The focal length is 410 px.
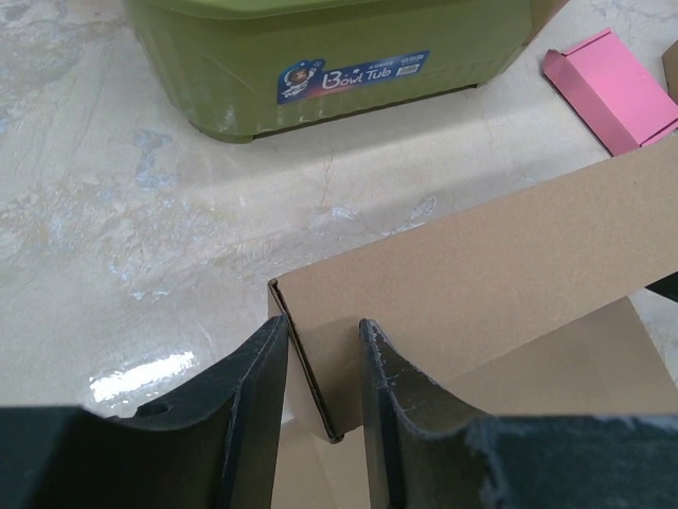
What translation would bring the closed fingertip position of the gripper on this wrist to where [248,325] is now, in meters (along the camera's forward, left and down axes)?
(0.169, 0.067, 0.027)

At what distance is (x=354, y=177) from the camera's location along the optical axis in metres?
0.369

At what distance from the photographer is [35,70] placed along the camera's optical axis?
1.128 ft

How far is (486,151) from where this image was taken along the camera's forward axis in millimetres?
403

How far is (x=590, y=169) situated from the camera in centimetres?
19.0

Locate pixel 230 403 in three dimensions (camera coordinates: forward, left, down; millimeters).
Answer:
(76, 21, 27)

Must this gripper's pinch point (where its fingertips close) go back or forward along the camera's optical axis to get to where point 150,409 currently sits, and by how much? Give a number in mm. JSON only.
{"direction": "back", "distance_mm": 77}

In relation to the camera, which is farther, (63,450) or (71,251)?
(71,251)

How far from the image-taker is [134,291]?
1.014 feet

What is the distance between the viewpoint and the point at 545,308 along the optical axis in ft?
0.536

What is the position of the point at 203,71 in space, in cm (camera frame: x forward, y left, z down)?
(25.4, 8.8, -11.6)

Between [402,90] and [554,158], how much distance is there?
18.0 cm

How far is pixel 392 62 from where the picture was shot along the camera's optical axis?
0.302 meters

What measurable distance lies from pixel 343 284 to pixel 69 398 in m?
0.246

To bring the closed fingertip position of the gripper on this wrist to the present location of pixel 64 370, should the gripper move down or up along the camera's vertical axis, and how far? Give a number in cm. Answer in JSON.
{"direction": "down", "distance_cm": 5.4}

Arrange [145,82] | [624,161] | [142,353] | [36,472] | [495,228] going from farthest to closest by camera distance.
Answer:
[145,82] → [142,353] → [624,161] → [495,228] → [36,472]

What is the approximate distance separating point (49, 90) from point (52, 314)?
19.0 centimetres

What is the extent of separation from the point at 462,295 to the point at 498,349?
0.079 ft

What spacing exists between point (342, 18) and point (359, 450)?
288mm

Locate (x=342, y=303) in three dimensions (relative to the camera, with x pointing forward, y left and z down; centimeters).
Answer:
(15.1, 0.1, 1.7)

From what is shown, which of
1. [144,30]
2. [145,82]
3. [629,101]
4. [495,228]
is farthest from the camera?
[629,101]

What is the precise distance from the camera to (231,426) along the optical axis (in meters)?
0.071

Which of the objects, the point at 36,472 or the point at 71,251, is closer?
the point at 36,472

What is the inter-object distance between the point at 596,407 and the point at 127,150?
1.474 feet

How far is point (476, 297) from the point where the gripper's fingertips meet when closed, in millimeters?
60

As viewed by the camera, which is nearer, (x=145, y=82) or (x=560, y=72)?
(x=145, y=82)

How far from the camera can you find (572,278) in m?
0.170
